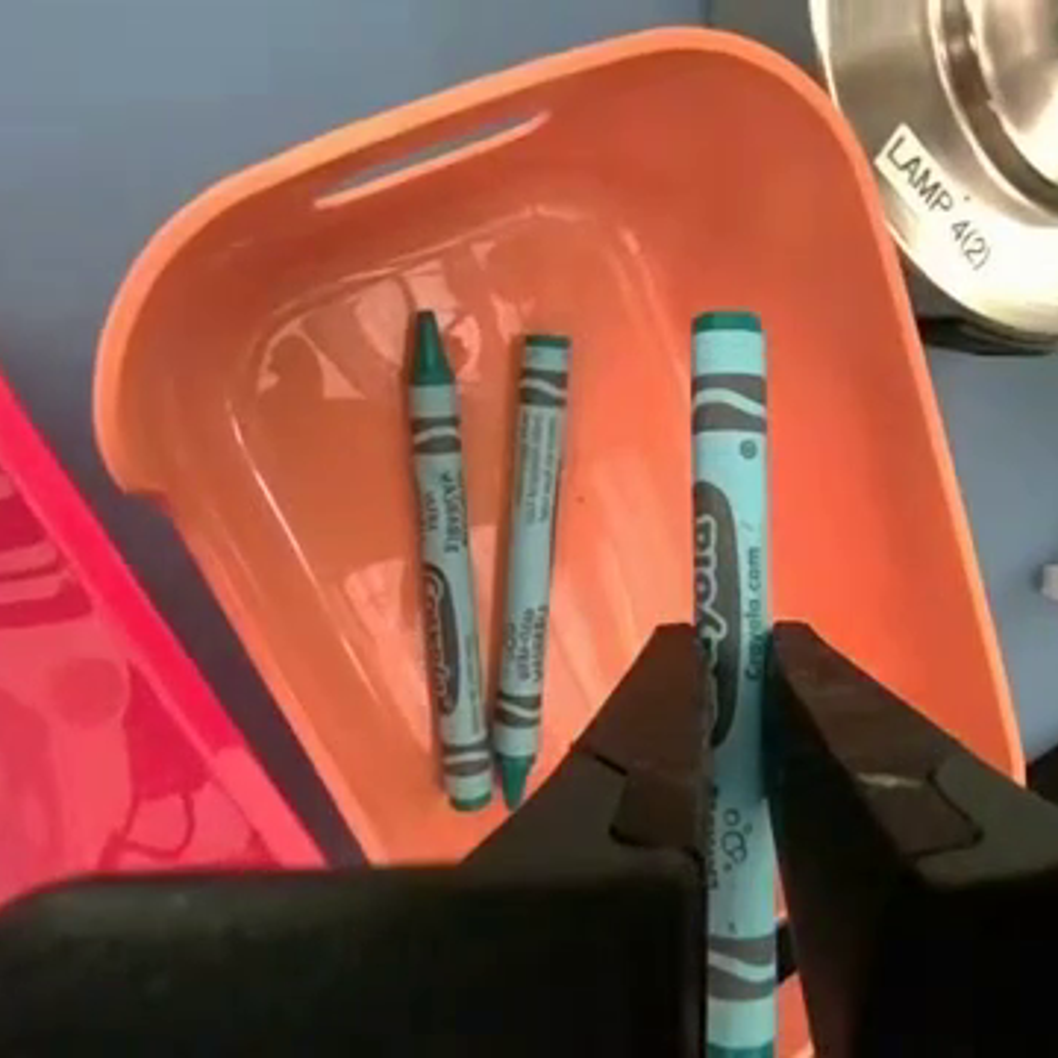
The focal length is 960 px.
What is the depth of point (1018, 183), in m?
0.172
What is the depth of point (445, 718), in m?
0.177
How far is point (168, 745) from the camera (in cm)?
16.3
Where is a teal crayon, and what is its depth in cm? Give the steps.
Position in the image: (451, 633)
Edges: (422, 312), (467, 810)
Size in pixels = √((467 - 422)² + (810 - 312)²) = 500 px
Actual size ≈ 9.2 cm
Depth = focal length × actual size / size in pixels = 960 × 9.2 / 500 = 17.7 cm
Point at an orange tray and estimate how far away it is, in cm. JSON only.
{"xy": [621, 189], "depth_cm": 16.6}
